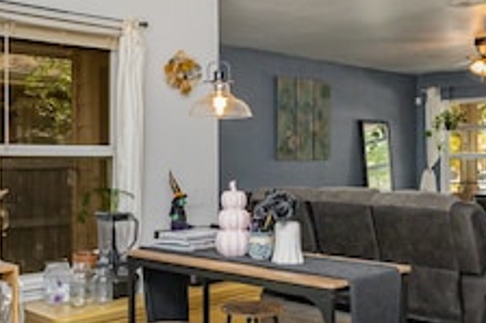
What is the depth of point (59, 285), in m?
3.592
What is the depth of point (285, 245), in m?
2.611
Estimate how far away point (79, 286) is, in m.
3.596
